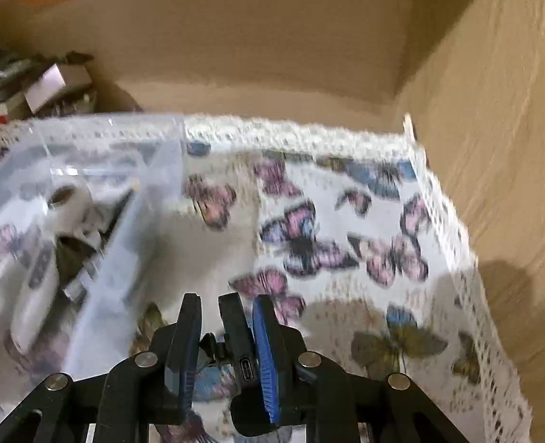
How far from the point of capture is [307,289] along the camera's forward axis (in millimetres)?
212

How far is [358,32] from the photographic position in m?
0.304

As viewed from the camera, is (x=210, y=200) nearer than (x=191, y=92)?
Yes

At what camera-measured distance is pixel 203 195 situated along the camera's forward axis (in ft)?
0.875

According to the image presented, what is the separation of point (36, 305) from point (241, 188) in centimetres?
20.5

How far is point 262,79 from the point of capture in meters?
0.359

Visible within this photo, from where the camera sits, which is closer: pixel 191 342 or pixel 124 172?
pixel 191 342

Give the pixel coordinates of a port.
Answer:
(247, 369)

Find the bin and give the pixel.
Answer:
(118, 221)

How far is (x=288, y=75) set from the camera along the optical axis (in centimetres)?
35.4

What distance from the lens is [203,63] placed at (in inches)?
13.37

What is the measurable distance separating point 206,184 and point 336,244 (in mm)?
134

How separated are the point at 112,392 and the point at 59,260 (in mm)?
162

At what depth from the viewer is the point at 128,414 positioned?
5.2 cm

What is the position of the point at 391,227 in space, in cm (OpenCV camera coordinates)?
(11.3, 0.5, 26.4)

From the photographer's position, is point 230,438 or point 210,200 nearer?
point 230,438

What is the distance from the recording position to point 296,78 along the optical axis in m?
0.357

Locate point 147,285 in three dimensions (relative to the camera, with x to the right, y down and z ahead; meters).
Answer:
(-0.090, 0.046, 0.196)

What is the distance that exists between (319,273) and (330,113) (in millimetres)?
258
